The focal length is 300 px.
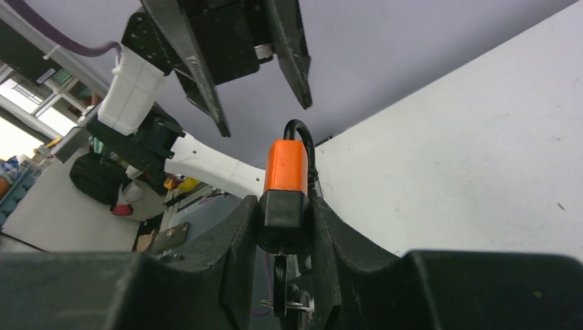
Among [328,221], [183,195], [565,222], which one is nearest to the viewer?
[328,221]

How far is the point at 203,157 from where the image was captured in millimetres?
515

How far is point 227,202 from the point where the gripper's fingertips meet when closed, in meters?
0.740

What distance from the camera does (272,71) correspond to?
0.703 meters

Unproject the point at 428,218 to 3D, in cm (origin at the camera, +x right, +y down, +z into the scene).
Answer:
(24.2, 9.5, 51.6)

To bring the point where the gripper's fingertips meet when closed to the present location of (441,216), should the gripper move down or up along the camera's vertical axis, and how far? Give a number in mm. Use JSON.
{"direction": "down", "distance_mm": 70}

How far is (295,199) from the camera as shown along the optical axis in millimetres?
120

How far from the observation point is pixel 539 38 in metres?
0.613

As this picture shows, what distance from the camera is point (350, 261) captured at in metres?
0.067

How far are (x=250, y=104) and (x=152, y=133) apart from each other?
318mm

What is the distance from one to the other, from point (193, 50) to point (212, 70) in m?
0.054

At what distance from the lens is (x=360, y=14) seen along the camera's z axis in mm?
636

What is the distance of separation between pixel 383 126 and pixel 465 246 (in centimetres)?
33.8

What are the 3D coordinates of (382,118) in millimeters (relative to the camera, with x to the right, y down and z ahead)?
(230, -113, 735)

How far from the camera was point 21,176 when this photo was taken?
2.134 metres

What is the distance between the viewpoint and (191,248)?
0.081 metres

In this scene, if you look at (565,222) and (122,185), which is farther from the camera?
(122,185)

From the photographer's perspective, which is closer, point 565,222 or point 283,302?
point 283,302

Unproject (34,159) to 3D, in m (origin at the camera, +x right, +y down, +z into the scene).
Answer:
(-2.017, -0.042, 2.334)

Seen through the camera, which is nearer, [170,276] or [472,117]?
[170,276]

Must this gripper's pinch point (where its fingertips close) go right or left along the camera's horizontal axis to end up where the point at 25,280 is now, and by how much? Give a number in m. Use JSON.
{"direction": "left", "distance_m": 0.025}

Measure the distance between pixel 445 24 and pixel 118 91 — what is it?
26.68 inches

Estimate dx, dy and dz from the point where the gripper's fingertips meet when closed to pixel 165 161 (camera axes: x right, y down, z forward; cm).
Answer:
(-20.4, -2.3, 34.8)

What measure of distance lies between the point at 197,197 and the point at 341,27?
26.40 inches

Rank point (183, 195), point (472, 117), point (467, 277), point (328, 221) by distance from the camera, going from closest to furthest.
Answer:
1. point (467, 277)
2. point (328, 221)
3. point (472, 117)
4. point (183, 195)

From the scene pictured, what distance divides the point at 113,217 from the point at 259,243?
9.428 feet

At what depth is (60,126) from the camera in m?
2.505
